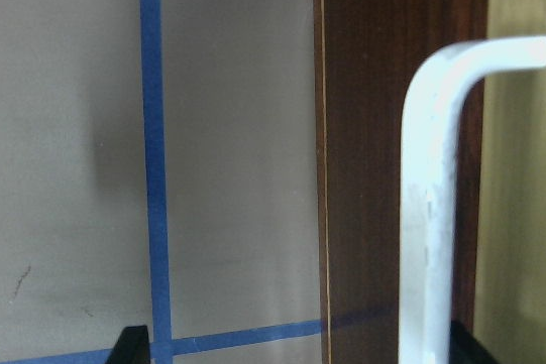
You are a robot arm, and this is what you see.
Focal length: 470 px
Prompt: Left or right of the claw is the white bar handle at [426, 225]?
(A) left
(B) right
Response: B

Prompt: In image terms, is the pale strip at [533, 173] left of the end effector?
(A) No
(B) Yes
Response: A

